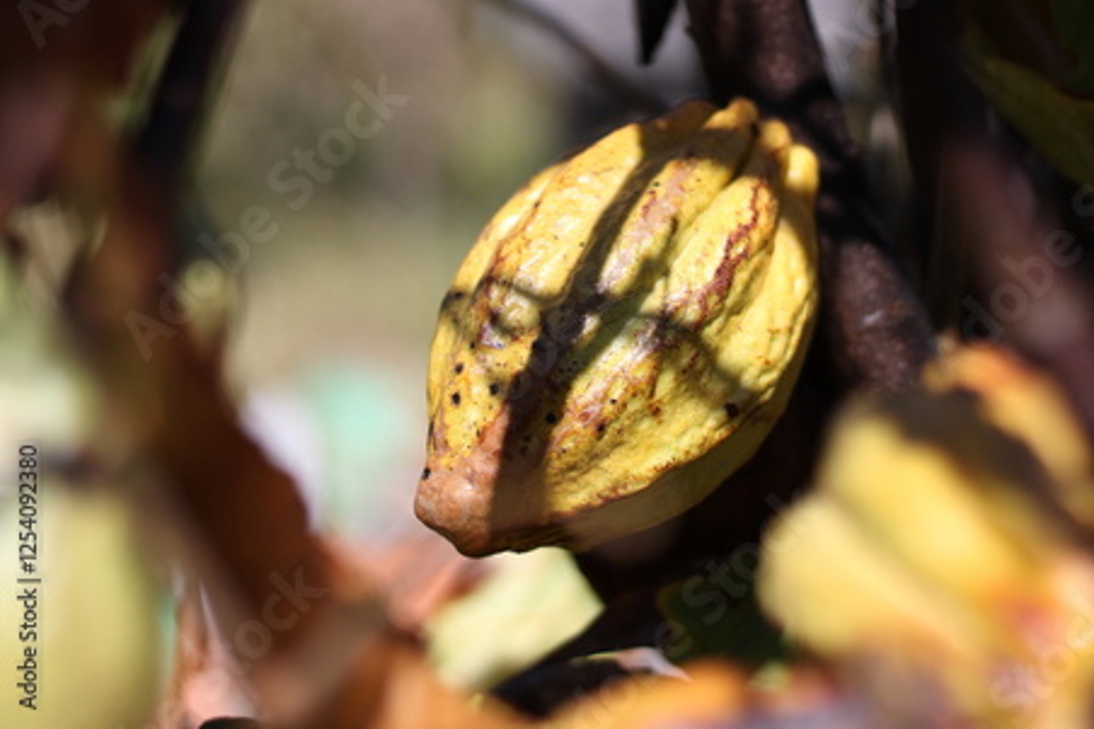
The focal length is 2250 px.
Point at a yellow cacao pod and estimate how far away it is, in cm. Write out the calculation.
Position in the image: (620, 333)
Edges: (456, 546), (780, 124)
Size in pixels = √((780 − 456)² + (546 − 124)²) = 532 px
Actual size ≈ 15.9 cm
Depth = focal length × actual size ÷ size in pixels = 2250 × 15.9 ÷ 532 = 67.2 cm
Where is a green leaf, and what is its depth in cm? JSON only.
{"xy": [1046, 115], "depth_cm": 75.3}
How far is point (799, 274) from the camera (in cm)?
70.0
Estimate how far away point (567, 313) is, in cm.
66.6
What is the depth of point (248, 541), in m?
0.595
